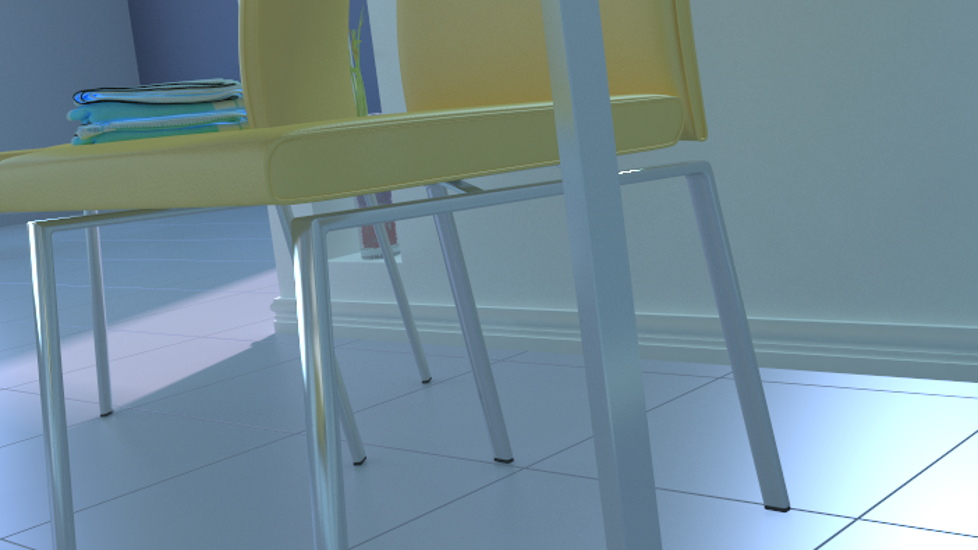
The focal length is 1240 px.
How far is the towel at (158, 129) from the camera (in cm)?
149.5
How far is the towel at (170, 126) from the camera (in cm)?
148.9
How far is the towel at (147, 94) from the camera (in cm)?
148.6
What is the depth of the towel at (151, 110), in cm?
149.0
